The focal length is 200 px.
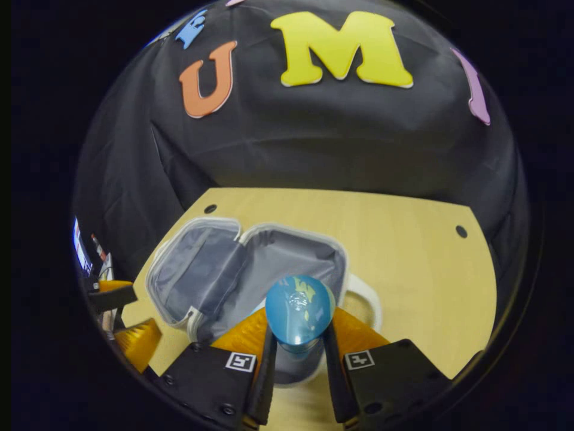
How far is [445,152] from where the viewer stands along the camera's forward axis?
333mm

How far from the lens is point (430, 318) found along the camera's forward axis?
0.209 meters

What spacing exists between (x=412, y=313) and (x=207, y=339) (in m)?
0.373

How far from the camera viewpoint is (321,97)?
0.377m

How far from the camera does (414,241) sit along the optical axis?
0.363m

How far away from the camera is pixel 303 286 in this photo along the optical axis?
0.101m

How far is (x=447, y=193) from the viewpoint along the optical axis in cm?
40.8

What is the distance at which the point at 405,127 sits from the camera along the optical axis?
1.116 ft

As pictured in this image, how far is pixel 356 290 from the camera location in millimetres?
256

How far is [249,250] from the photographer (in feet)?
1.285

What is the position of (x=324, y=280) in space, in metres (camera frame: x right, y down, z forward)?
(0.069, 0.140, 0.331)

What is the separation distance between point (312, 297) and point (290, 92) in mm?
524

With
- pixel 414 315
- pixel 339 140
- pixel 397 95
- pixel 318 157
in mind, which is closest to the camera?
pixel 414 315

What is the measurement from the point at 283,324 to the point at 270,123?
0.564 meters

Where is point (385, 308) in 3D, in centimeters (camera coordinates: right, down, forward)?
(17.2, 18.7, 25.9)

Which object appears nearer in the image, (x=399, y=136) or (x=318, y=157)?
(x=399, y=136)

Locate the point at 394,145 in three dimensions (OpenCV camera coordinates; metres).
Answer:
(0.271, -0.205, 0.390)

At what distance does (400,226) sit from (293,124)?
424 mm

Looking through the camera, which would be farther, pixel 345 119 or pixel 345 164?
pixel 345 164

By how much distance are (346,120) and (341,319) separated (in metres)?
0.470

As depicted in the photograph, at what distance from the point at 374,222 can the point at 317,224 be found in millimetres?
148

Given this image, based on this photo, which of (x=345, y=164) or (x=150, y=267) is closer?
(x=150, y=267)

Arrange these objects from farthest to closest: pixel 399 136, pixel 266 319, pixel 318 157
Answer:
pixel 318 157 > pixel 399 136 > pixel 266 319
